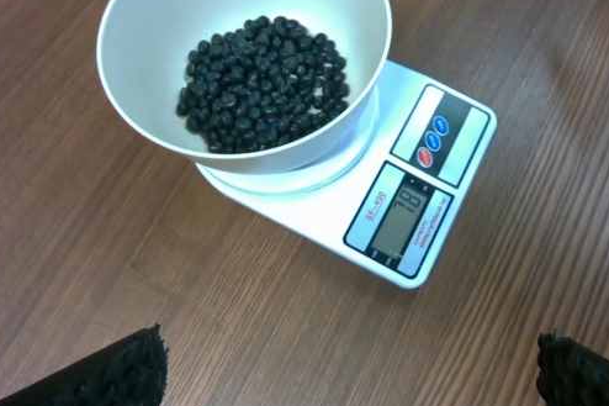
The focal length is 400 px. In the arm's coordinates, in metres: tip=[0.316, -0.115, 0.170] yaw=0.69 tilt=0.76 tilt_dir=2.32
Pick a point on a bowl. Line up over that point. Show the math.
Bowl: pixel (138, 63)
Going straight down, the gripper lands at: (373, 343)
Error right in the image ~ -0.143 m
Error up in the image ~ 0.165 m
Image right, in the arm's axes = (cos(yaw), sin(yaw)) = (cos(0.69), sin(0.69)) = (0.771, 0.637)
Image up, in the arm's axes = (-sin(yaw), cos(yaw)) = (-0.637, 0.771)
Move = error right * image right + error up * image up = -0.143 * (0.771, 0.637) + 0.165 * (-0.637, 0.771) = (-0.215, 0.036) m
Target = tip + move = (0.316, -0.115) + (-0.215, 0.036) = (0.101, -0.079) m
Distance to move = sqrt((-0.215)**2 + 0.036**2) = 0.218 m
Lined up already (within 0.02 m)? 0.218 >= 0.02, so no
